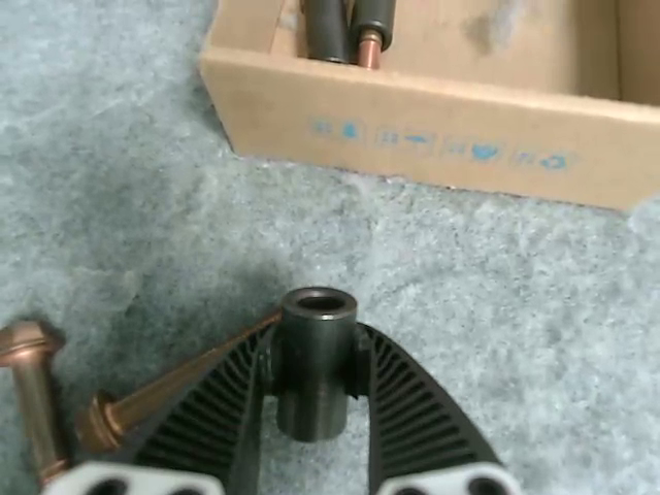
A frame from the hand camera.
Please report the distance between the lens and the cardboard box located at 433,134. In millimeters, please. I'd estimate 147 mm.
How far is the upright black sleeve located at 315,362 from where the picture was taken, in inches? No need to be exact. About 4 in from the camera.
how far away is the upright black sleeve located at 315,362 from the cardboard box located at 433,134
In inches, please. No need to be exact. Around 3 in, point to point.
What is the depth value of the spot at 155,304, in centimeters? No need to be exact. I'd say 16 cm.
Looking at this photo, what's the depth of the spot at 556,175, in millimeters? Around 156 mm.
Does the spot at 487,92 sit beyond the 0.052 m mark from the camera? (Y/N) Y.
